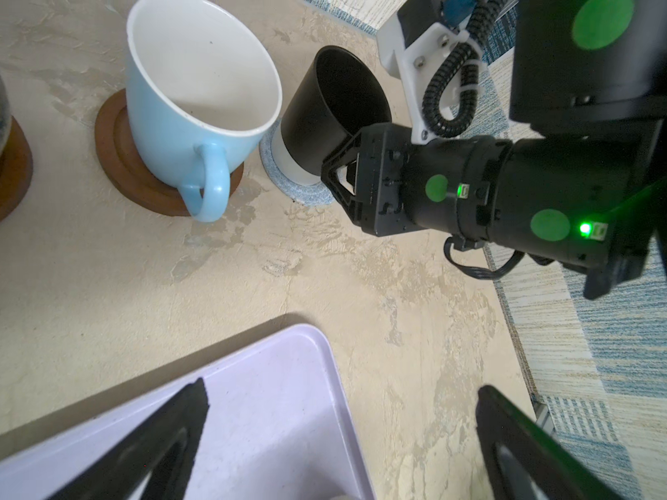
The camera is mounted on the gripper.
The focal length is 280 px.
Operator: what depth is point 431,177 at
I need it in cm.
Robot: About 16.5 centimetres.
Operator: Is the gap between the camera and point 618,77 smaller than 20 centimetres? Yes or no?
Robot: Yes.
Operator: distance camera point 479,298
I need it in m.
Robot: About 0.498 metres.
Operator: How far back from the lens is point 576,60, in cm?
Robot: About 9.8 centimetres.
